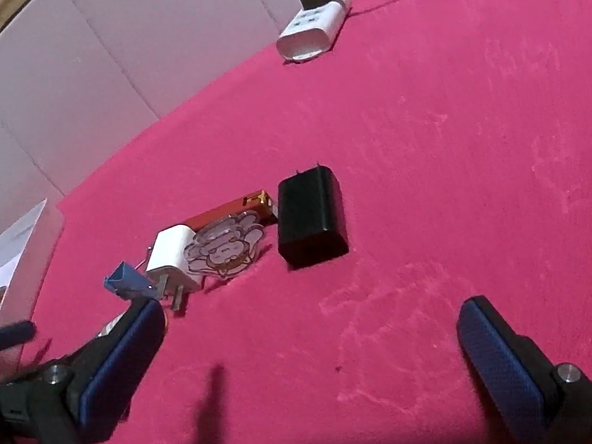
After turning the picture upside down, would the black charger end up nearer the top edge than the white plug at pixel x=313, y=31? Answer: yes
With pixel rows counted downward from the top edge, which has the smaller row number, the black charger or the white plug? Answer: the white plug
